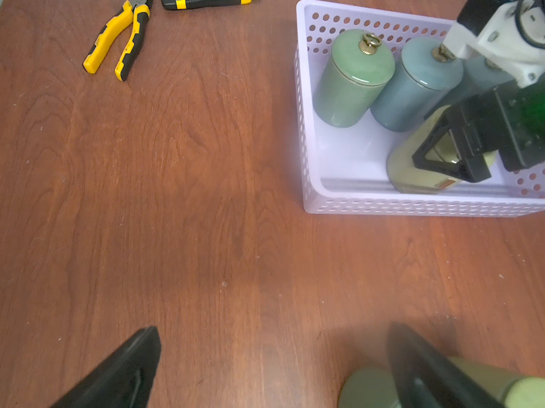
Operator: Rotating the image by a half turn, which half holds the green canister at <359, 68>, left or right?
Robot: left
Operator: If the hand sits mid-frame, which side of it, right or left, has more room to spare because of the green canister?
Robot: left
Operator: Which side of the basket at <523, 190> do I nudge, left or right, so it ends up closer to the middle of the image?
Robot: right
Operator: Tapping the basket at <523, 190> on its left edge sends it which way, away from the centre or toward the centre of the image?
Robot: away from the centre
